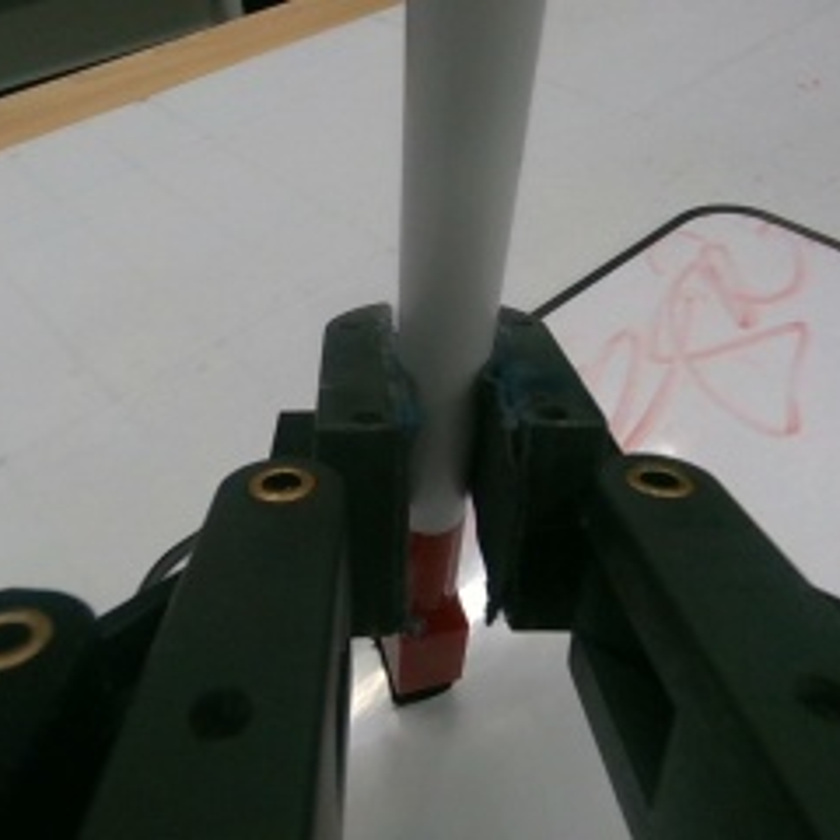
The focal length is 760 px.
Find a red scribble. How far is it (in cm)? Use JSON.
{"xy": [705, 327], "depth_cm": 19.0}
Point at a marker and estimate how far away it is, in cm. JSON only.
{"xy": [467, 36], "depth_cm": 6.9}
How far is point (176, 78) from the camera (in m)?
0.367
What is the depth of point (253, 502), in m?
0.072
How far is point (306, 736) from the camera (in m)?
0.049
